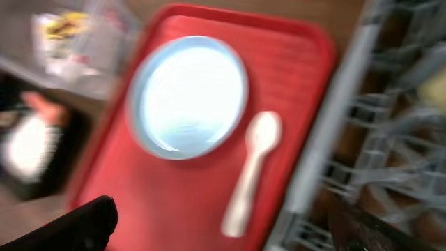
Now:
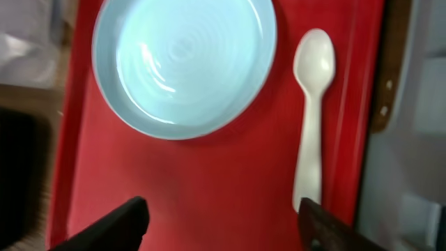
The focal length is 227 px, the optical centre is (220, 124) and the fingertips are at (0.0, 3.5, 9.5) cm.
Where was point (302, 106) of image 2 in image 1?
[244, 159]
